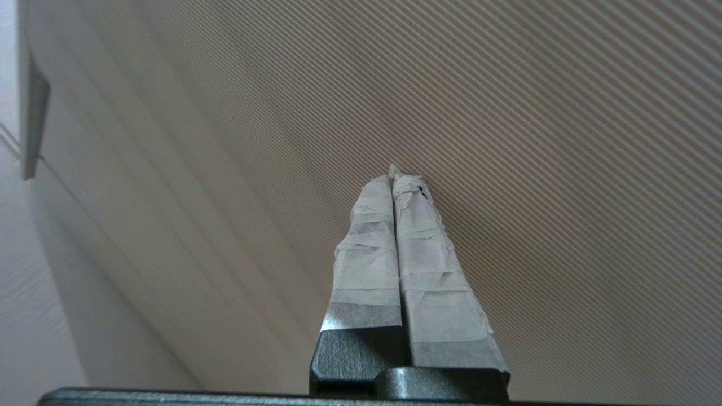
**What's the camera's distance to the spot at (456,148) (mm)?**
147

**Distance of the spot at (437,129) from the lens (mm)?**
147

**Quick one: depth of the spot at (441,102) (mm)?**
142

